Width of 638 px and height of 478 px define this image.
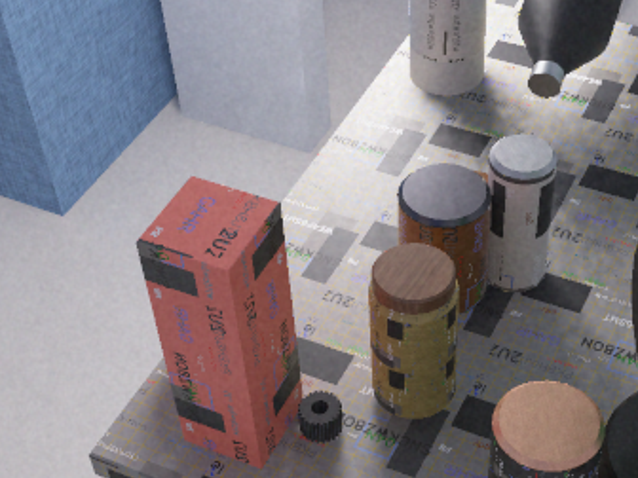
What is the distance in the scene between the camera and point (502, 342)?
3.160 ft

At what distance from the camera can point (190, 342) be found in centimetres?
81.4

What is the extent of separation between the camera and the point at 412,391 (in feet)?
2.896

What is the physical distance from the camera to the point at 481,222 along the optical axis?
924 millimetres

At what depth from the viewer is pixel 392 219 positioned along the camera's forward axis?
1.076m

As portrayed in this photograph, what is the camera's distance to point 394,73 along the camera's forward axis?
4.043 feet

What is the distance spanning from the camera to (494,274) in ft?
3.258
